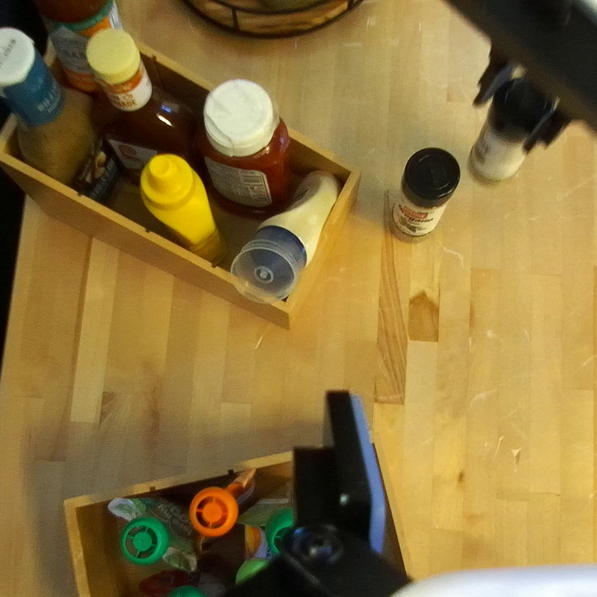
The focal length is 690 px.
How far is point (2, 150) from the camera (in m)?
0.55
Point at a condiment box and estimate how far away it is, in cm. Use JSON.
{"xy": [119, 222], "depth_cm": 57.2}
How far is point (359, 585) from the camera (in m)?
0.10
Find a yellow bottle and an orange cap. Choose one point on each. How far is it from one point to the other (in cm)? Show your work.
Yellow bottle: pixel (171, 186), depth: about 51.6 cm
Orange cap: pixel (215, 508), depth: about 45.8 cm
Offset in the image plane: about 23.2 cm
Depth offset = 51.6 - 45.8 = 5.8 cm
Distance = sqrt(offset in the image plane^2 + depth offset^2) = sqrt(23.2^2 + 5.8^2) = 23.9 cm
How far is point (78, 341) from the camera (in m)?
0.66
